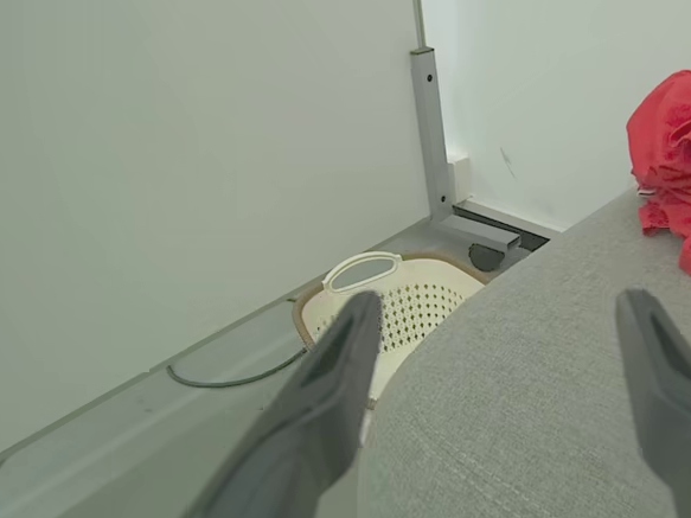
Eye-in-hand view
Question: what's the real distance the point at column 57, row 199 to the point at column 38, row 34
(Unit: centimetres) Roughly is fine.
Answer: approximately 17 cm

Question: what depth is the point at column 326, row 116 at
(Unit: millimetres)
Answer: approximately 896 mm

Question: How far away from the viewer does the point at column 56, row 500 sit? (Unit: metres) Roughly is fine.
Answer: approximately 0.80 m

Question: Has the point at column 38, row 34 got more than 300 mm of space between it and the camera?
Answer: yes

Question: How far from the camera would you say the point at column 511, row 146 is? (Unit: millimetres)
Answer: approximately 1005 mm

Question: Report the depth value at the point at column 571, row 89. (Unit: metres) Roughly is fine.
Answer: approximately 0.86 m

